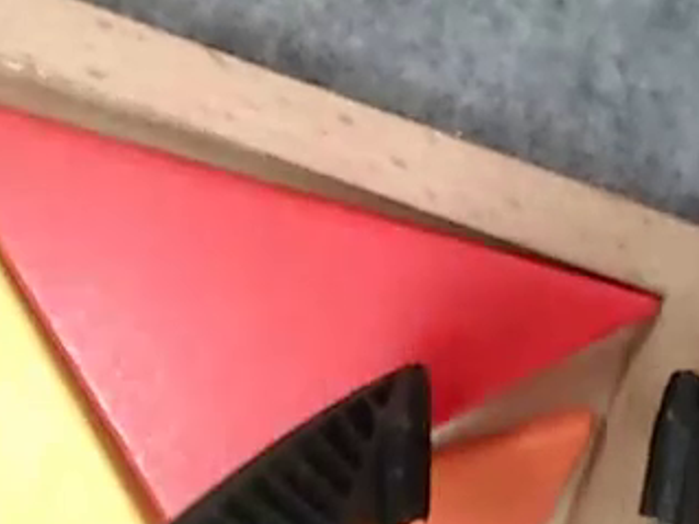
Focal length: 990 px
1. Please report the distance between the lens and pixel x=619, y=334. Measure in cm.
12.5 centimeters.
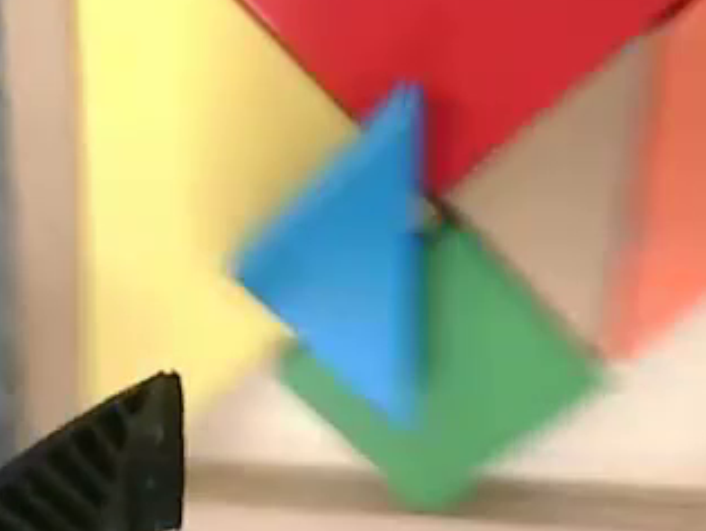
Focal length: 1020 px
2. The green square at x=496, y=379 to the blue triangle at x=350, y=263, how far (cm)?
3.0 centimeters.
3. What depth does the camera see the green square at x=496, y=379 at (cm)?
15.4 centimeters.
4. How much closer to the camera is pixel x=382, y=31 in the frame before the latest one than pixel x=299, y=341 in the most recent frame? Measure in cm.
2.1 centimeters.
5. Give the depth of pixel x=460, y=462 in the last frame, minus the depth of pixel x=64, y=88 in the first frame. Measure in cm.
2.7 centimeters.
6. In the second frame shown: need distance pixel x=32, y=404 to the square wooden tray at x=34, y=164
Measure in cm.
4.0 centimeters.
